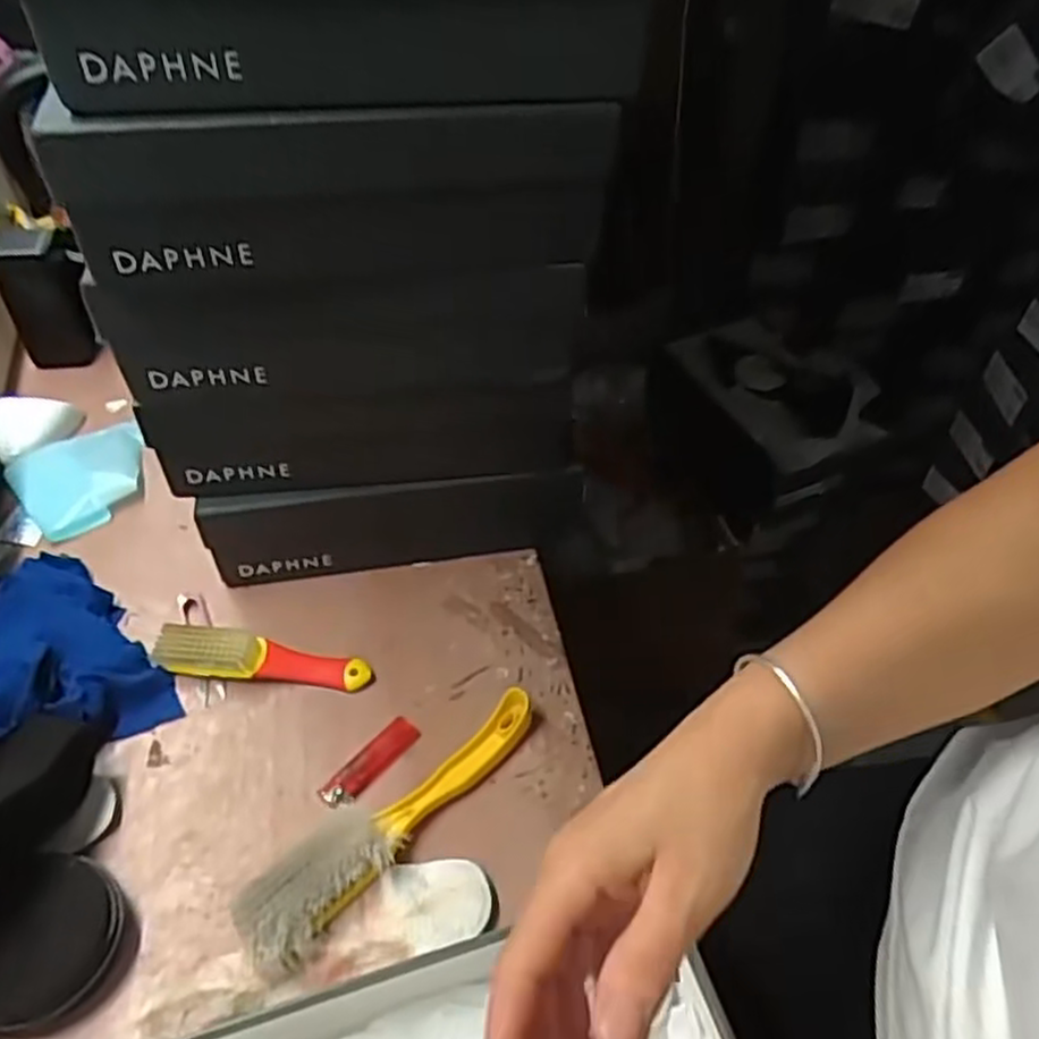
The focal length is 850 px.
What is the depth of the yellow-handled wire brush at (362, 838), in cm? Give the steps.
Edges: (518, 686), (249, 960)
True size across the view ≈ 25.0 cm
Size in the image = √((518 − 249)² + (960 − 686)²) = 384 px
Depth = focal length × true size / size in the image = 850 × 25.0 / 384 = 55.3 cm
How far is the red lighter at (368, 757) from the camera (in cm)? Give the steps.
Edges: (325, 805), (411, 723)
True size across the view ≈ 8.3 cm
Size in the image = √((411 − 325)² + (805 − 723)²) = 119 px
Depth = focal length × true size / size in the image = 850 × 8.3 / 119 = 59.3 cm
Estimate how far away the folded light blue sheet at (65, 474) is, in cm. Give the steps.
Edges: (16, 497), (143, 443)
True size across the view ≈ 12.2 cm
Size in the image = √((143 − 16)² + (497 − 443)²) = 138 px
Depth = focal length × true size / size in the image = 850 × 12.2 / 138 = 75.1 cm
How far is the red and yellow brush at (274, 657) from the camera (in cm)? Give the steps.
Edges: (154, 646), (372, 668)
True size across the view ≈ 16.2 cm
Size in the image = √((372 − 154)² + (668 − 646)²) = 219 px
Depth = focal length × true size / size in the image = 850 × 16.2 / 219 = 62.9 cm
